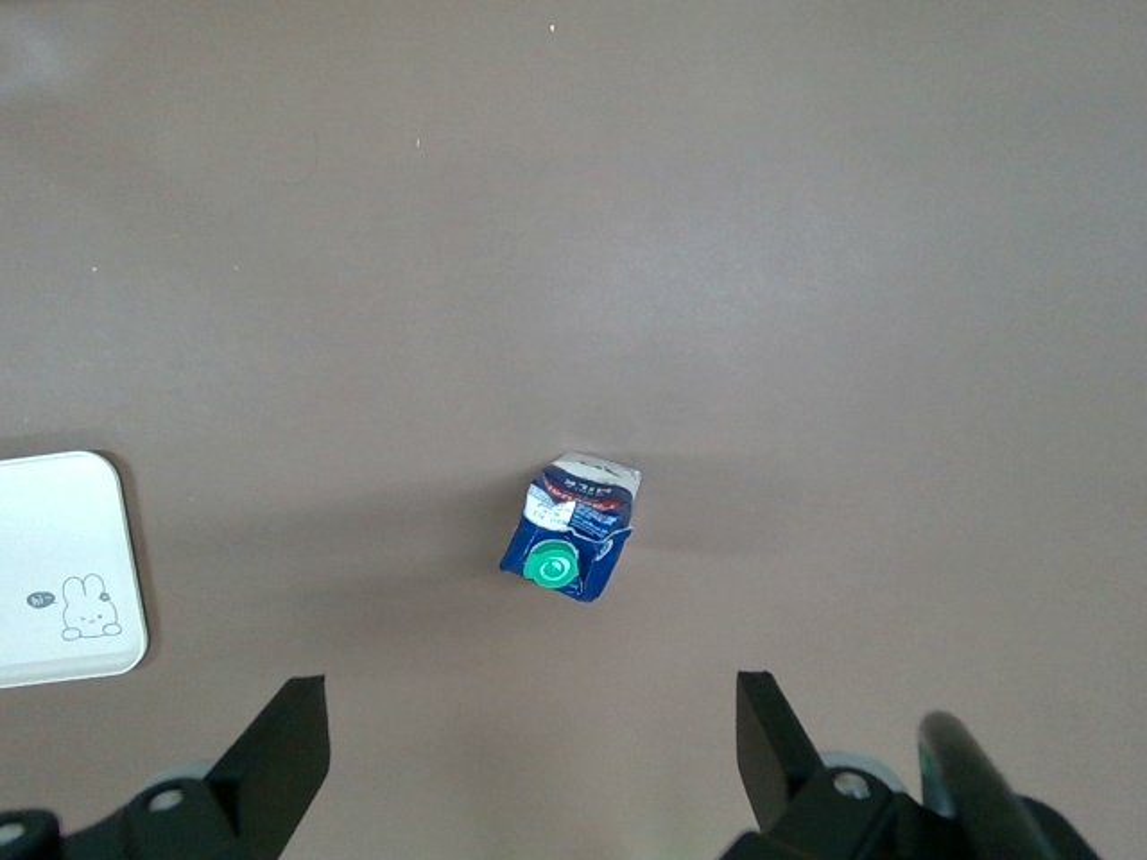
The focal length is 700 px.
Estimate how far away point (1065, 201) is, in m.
0.607
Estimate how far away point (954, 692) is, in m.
0.658
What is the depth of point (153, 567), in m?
0.670
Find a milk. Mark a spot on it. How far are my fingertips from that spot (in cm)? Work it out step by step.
Where the fingertips would meet: pixel (532, 685), depth ≈ 16.4 cm
Milk: pixel (574, 540), depth ≈ 47.0 cm
Ahead = object depth − fingertip depth = 47.0 − 16.4 = 30.6 cm
Right of the fingertips ≈ 0.8 cm
Down from the fingertips ≈ 1.3 cm
Straight-line distance = √(ahead² + right² + down²) = √(30.6² + 0.8² + 1.3²) = 30.6 cm
